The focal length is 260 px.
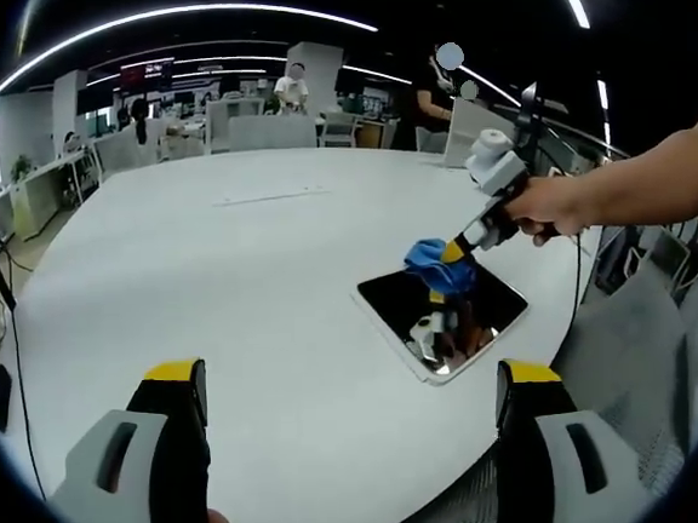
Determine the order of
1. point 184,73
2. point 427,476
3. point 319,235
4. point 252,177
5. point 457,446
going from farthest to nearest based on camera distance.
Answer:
point 184,73 > point 252,177 > point 319,235 > point 457,446 > point 427,476

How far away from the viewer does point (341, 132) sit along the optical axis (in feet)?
11.315

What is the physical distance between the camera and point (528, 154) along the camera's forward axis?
1626 mm

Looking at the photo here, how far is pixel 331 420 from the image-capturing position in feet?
0.625

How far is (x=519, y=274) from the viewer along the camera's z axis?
0.420 meters

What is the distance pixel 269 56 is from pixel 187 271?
530.9 cm

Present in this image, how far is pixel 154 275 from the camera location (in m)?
0.312

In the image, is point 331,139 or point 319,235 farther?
point 331,139

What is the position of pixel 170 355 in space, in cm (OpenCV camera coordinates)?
(-19.2, 10.1, 21.3)

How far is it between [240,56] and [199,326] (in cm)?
547.6

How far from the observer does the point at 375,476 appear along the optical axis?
0.488 ft

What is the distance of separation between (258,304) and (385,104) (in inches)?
198.81

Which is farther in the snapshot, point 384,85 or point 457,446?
point 384,85

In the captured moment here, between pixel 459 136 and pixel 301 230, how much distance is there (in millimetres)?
1073

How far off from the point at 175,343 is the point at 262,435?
0.145 metres

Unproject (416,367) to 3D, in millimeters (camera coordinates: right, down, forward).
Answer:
(69, 109, 243)

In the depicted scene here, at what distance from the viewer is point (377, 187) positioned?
2.457 feet

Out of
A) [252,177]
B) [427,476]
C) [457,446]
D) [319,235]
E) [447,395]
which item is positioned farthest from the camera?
[252,177]

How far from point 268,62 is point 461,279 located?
5389 millimetres

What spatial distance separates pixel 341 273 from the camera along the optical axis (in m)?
0.373

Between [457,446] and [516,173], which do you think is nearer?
[457,446]

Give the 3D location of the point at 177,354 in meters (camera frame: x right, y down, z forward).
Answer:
(-0.184, 0.099, 0.217)

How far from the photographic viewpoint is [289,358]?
0.241 metres
